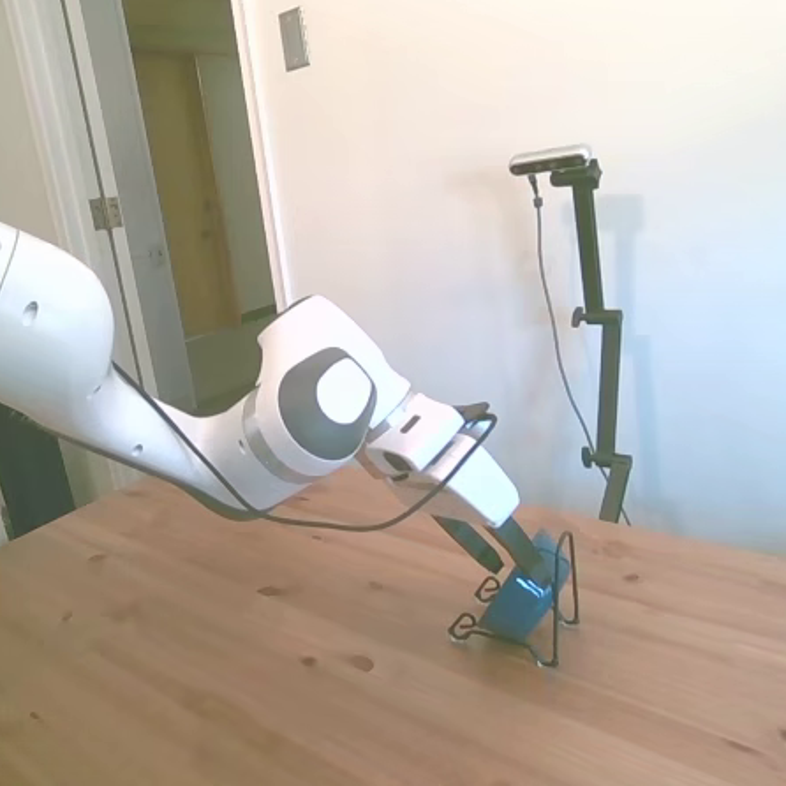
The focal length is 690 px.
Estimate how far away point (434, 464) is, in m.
0.587
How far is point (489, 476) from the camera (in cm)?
58.1
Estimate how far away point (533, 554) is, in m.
0.634
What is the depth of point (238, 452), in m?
0.574
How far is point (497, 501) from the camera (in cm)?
57.9
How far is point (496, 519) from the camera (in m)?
0.579
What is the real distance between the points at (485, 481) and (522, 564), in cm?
10.8
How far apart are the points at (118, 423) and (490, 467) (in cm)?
30.6
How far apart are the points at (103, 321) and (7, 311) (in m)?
0.064
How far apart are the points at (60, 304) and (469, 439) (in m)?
0.343
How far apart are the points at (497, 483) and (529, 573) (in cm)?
11.3
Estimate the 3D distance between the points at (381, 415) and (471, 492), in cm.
10.4
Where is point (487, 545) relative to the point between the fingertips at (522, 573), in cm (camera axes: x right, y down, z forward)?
-2.6, -1.8, 3.7
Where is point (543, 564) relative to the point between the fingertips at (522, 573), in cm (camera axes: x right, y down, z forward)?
0.6, -2.3, -4.8
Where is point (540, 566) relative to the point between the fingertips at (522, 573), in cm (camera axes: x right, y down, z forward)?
0.2, -2.1, -4.9
